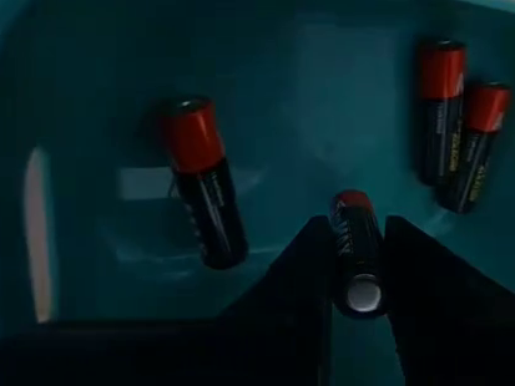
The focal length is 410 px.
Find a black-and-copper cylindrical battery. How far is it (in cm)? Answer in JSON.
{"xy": [192, 137], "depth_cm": 9.8}
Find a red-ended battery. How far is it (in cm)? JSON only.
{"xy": [485, 101], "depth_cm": 13.8}
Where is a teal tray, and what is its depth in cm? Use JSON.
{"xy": [129, 23], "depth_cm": 9.1}
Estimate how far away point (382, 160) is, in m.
0.143
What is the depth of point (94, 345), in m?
0.035
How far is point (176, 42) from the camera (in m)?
0.098
